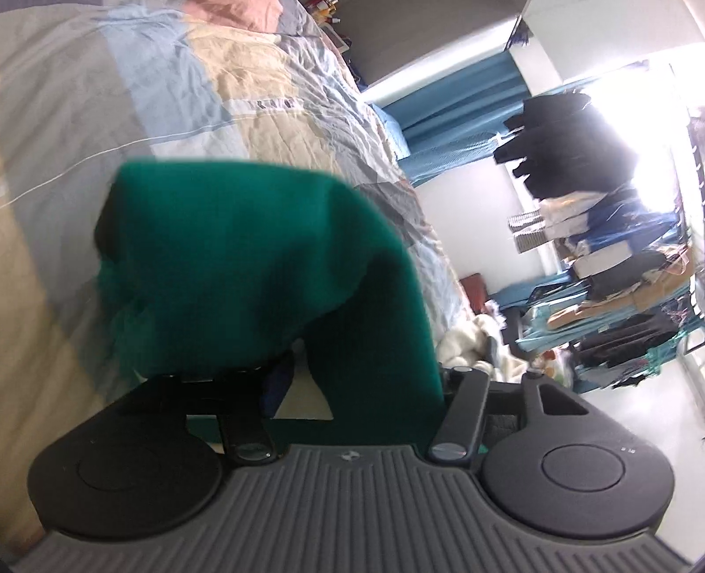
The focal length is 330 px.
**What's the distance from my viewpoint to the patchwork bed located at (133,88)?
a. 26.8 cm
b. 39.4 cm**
a

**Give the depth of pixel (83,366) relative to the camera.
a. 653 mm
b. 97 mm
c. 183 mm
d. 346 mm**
c

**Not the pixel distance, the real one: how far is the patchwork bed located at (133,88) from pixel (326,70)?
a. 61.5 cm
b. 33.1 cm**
a

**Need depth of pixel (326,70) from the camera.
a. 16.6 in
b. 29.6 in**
b

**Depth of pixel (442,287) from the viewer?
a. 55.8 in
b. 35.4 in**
b

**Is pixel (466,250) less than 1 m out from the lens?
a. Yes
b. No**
b

